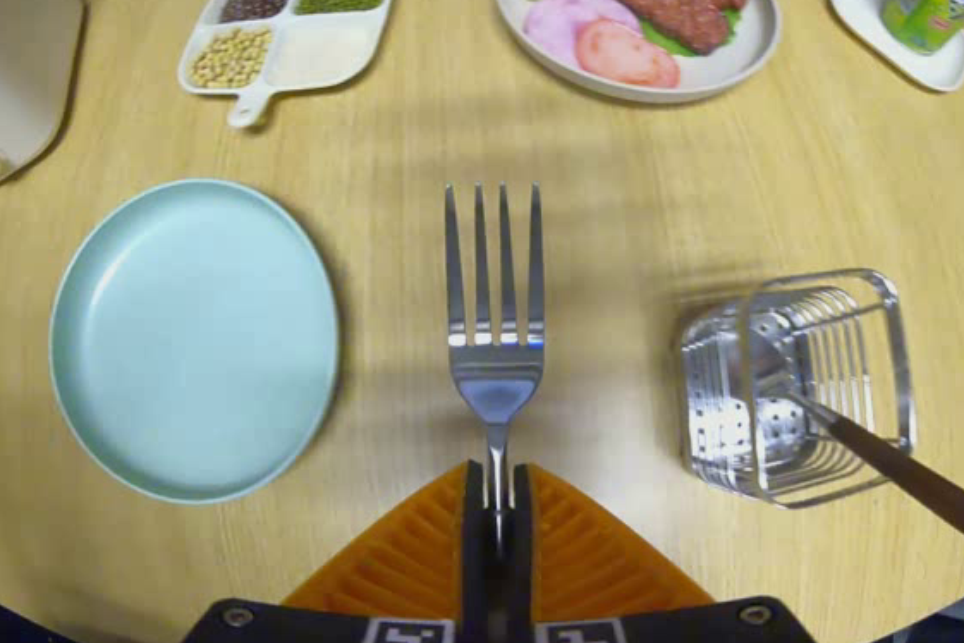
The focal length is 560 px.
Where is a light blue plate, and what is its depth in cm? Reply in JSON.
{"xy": [193, 305], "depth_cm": 30.1}
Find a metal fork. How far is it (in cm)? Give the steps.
Location: (492, 356)
Opposite edges: (453, 371), (542, 368)
Size in pixels = √((542 − 453)² + (371 − 368)²) = 89 px
Real size ≈ 2.4 cm
Depth = focal length × real size / size in pixels = 560 × 2.4 / 89 = 15.1 cm
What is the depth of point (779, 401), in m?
0.264
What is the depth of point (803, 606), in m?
0.228
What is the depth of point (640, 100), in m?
0.331
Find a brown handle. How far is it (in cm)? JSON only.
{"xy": [873, 442], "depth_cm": 16.6}
